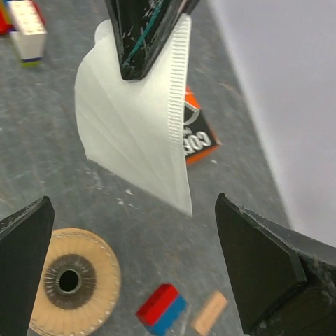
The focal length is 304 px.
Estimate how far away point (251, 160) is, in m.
0.657
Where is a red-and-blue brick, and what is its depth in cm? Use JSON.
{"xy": [159, 308], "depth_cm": 43.6}
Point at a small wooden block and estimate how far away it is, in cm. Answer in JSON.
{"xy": [209, 312], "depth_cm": 48.4}
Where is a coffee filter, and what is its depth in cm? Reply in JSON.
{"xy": [136, 133], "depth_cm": 17.2}
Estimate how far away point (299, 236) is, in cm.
9.5
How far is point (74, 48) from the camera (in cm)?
56.8
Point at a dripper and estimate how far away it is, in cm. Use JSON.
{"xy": [68, 281], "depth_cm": 35.0}
